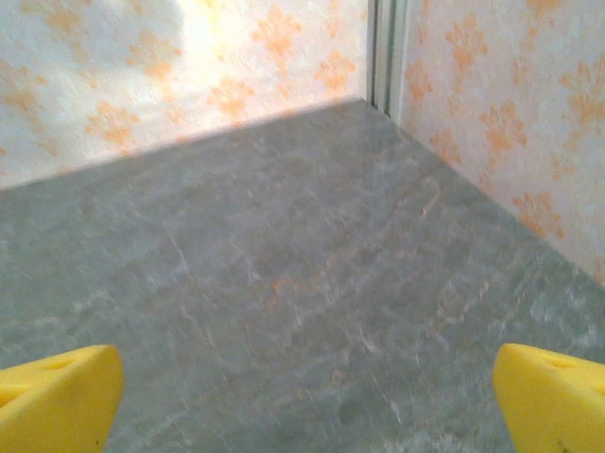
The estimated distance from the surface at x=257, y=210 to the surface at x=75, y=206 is 193mm.
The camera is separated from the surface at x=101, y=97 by 407mm.
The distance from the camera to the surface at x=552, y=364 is 77mm.
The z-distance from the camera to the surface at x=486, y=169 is 390mm.
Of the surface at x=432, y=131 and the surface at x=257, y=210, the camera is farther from the surface at x=432, y=131.
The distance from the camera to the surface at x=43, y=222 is 360mm.
